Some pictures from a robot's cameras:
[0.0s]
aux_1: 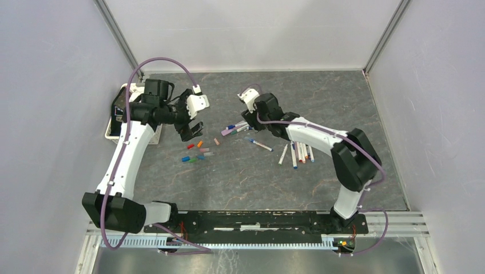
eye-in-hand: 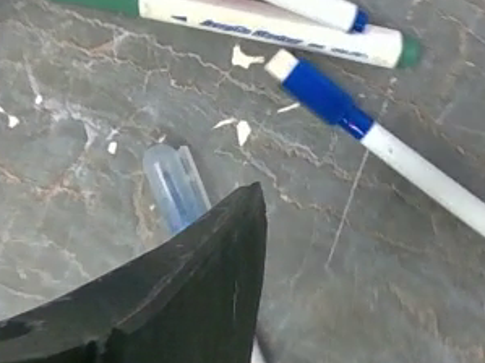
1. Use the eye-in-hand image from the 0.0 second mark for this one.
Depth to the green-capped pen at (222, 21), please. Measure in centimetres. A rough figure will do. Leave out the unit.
23
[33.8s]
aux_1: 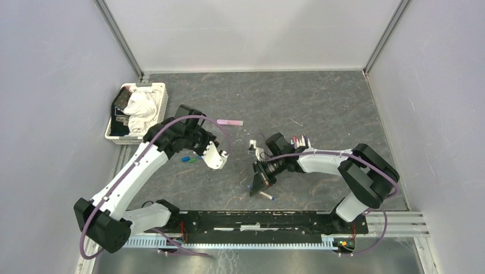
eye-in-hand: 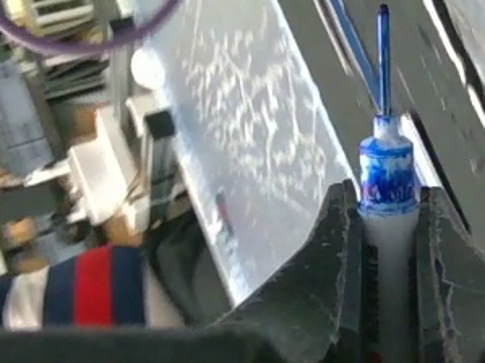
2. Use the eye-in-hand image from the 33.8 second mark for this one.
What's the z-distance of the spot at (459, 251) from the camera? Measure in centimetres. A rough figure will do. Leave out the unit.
10
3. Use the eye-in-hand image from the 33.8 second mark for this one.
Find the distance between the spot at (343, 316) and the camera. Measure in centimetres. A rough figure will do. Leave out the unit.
8
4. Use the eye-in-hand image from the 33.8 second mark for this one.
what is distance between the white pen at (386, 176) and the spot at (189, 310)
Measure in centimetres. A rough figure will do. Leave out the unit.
85
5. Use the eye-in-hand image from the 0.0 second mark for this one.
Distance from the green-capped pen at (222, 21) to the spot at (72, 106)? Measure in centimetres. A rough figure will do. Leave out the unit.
6
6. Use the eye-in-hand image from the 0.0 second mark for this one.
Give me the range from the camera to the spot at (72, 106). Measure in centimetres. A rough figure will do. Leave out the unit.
24
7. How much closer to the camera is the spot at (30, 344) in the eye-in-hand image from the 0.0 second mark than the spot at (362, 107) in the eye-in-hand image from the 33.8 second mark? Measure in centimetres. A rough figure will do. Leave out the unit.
21
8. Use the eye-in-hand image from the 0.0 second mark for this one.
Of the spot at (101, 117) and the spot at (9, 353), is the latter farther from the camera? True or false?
False
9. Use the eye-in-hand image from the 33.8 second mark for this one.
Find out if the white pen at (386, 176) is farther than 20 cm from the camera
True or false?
False
